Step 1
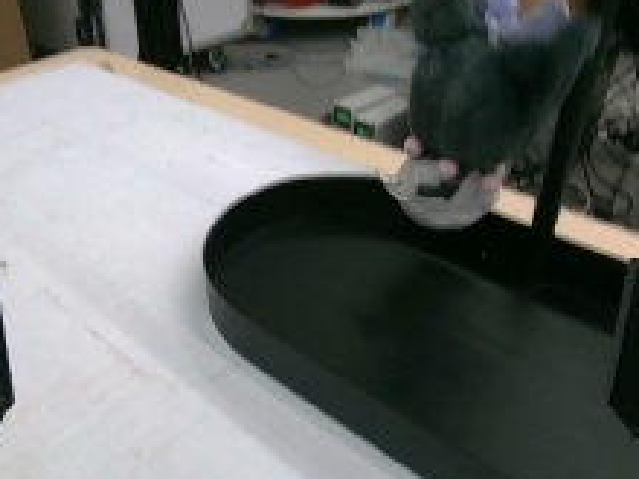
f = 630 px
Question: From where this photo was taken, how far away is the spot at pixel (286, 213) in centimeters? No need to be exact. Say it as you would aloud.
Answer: Forty centimetres

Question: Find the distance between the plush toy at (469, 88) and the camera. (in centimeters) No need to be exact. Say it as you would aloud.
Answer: Twenty-eight centimetres

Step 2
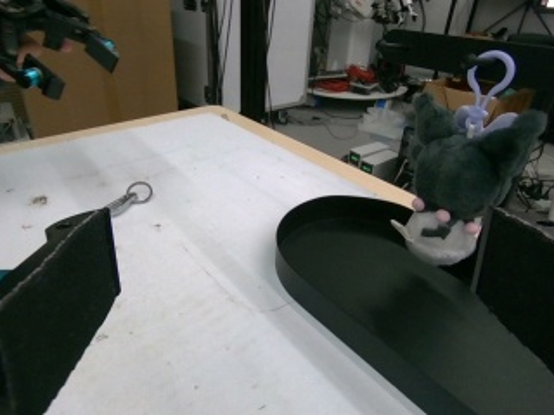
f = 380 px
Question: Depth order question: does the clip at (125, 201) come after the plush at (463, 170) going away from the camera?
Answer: Yes

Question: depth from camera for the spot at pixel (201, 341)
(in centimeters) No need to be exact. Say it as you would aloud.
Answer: Twenty-seven centimetres

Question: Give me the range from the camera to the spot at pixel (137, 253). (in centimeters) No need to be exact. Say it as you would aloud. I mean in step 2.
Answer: Thirty-five centimetres

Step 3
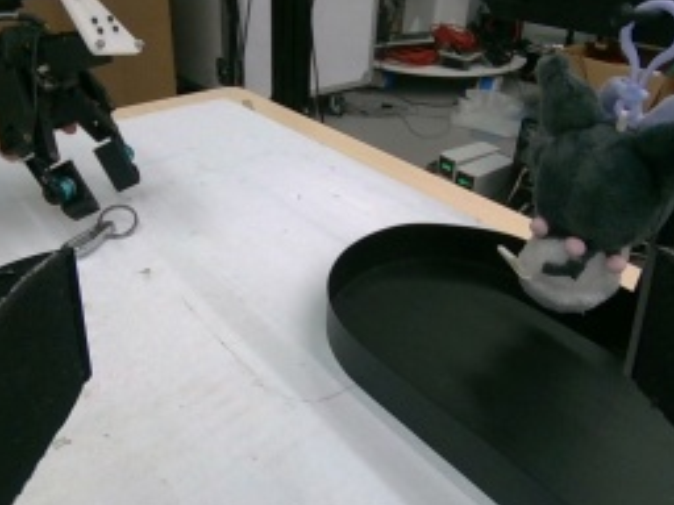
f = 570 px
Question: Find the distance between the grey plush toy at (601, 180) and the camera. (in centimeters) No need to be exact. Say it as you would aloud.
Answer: Twenty-seven centimetres

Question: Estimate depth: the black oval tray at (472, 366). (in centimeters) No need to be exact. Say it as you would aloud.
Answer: Thirty-two centimetres

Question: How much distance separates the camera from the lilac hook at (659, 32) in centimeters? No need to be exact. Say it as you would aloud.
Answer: Twenty-six centimetres

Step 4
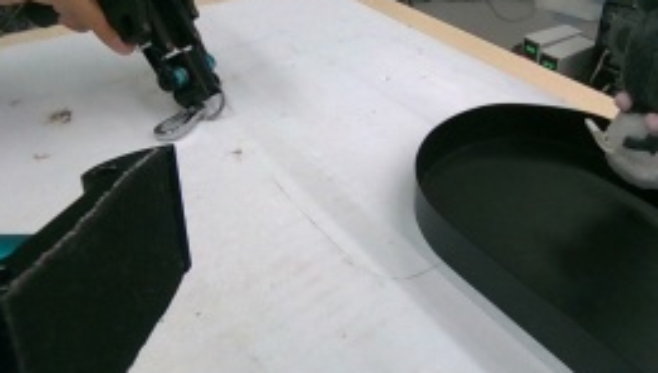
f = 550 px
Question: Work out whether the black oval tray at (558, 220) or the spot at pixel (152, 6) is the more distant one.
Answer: The spot at pixel (152, 6)

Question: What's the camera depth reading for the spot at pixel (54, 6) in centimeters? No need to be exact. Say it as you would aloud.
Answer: Thirty-nine centimetres

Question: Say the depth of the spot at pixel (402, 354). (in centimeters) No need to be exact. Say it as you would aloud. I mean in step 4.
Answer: Twenty-six centimetres

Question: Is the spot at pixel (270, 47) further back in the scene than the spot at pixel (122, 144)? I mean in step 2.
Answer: Yes

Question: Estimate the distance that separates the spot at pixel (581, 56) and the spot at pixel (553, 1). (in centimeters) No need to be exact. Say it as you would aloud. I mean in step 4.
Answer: Ninety-one centimetres

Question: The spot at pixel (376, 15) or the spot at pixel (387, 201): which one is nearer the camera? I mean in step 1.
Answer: The spot at pixel (387, 201)

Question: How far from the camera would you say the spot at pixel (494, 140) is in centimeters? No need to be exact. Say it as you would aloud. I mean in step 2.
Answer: Twenty-five centimetres

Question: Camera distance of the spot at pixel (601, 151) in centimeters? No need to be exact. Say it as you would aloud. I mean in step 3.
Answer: Twenty-seven centimetres

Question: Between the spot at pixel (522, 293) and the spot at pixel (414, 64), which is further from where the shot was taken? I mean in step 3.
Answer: The spot at pixel (414, 64)

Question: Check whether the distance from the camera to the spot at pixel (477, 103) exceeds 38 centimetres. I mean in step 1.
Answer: No

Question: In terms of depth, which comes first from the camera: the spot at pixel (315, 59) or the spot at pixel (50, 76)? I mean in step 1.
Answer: The spot at pixel (50, 76)

